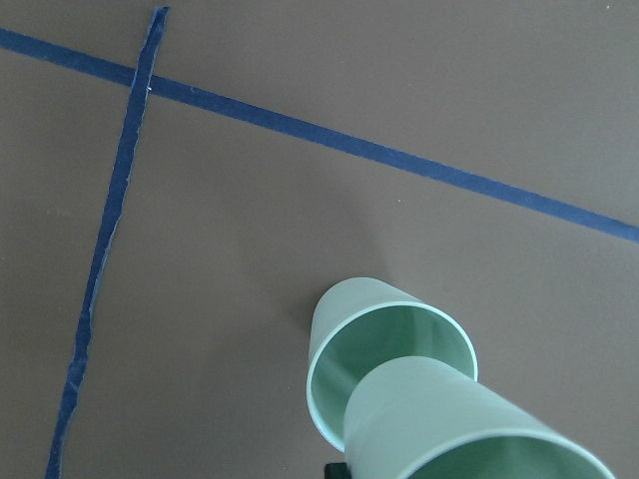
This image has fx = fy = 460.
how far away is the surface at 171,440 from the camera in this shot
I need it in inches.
11.3
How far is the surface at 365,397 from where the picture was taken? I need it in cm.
18.0
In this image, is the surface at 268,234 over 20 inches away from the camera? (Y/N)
N.
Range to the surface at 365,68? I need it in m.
0.261
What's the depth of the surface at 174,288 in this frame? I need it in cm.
27.0
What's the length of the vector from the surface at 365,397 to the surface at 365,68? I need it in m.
0.178
